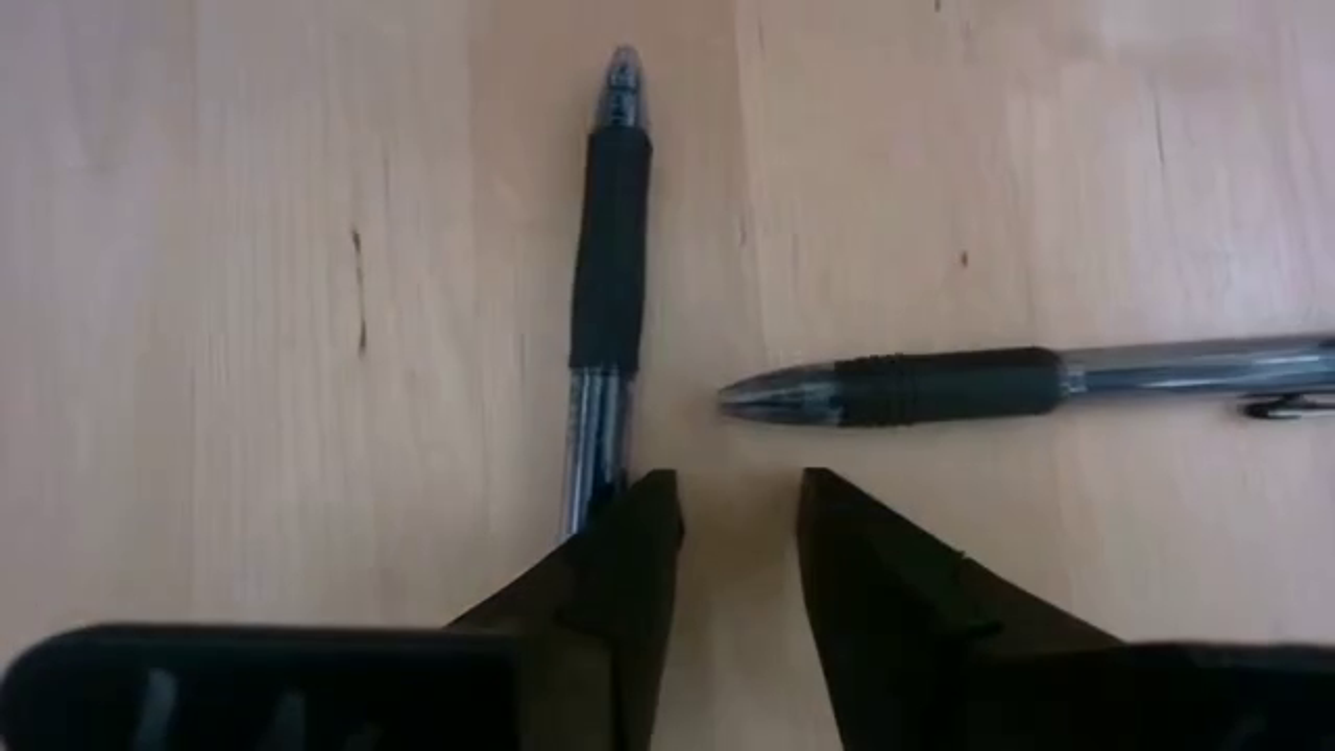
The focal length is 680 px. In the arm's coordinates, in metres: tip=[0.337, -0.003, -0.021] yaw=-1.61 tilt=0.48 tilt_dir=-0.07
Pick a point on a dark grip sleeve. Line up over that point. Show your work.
Dark grip sleeve: pixel (906, 389)
Where the gripper would land: (736, 500)
Error right in the image ≈ 0.024 m
Error up in the image ≈ 0.017 m
Image right, in the arm's axes = (cos(yaw), sin(yaw)) = (cos(-1.61), sin(-1.61)) = (-0.039, -0.999)
Image up, in the arm's axes = (-sin(yaw), cos(yaw)) = (0.999, -0.039)
Move = error right × image right + error up × image up = 0.024 × (-0.039, -0.999) + 0.017 × (0.999, -0.039) = (0.016, -0.025) m
New position = tip + move = (0.337, -0.003) + (0.016, -0.025) = (0.353, -0.028) m
Distance to move = √(0.016² + (-0.025)²) = 0.030 m
Lined up before moving (within 0.02 m)? 0.030 ≥ 0.02, so no
